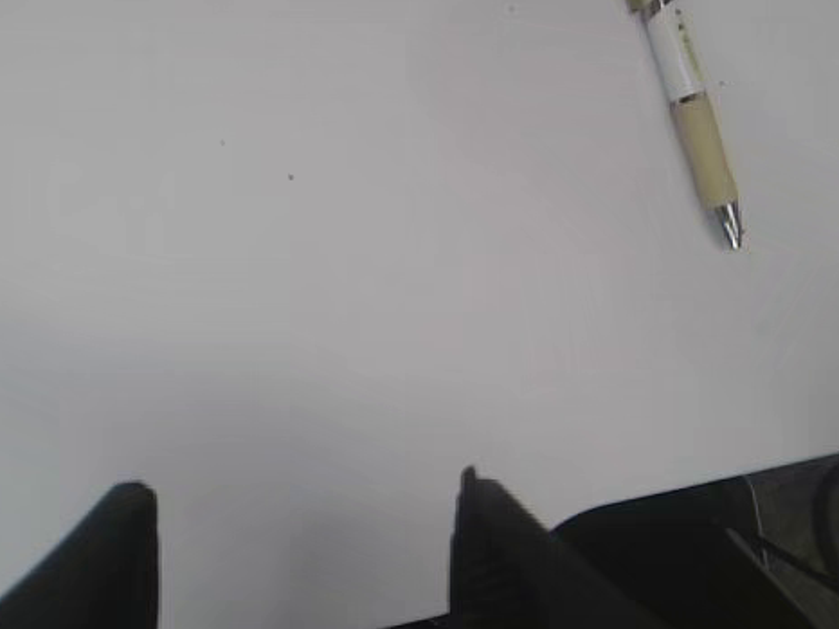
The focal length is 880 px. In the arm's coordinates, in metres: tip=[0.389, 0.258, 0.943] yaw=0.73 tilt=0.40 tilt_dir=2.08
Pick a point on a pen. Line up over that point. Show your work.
Pen: at (677, 71)
Going straight down, the gripper lands at: (250, 414)
Error right in the picture ≈ 0.146 m
Error up in the picture ≈ 0.119 m
Picture right, in the arm's axes = (cos(yaw), sin(yaw)) = (cos(0.73), sin(0.73)) = (0.745, 0.667)
Picture up, in the arm's axes = (-sin(yaw), cos(yaw)) = (-0.667, 0.745)
Move = error right × picture right + error up × picture up = 0.146 × (0.745, 0.667) + 0.119 × (-0.667, 0.745) = (0.029, 0.186) m
New position = tip + move = (0.389, 0.258) + (0.029, 0.186) = (0.418, 0.444) m
Length of the move = √(0.029² + 0.186²) = 0.188 m
Lined up to begin with (within 0.02 m)? 0.188 ≥ 0.02, so no
